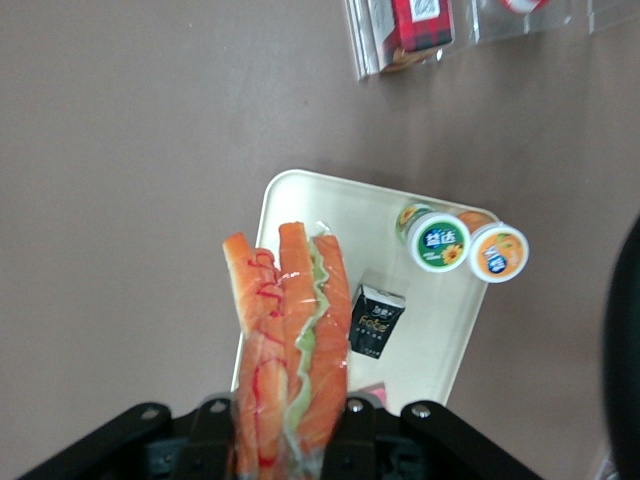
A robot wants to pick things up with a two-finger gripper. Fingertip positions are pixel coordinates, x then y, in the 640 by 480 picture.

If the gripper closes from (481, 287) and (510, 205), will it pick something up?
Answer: Yes

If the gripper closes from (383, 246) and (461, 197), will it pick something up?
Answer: Yes

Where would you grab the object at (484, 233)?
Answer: [[454, 280], [470, 204]]

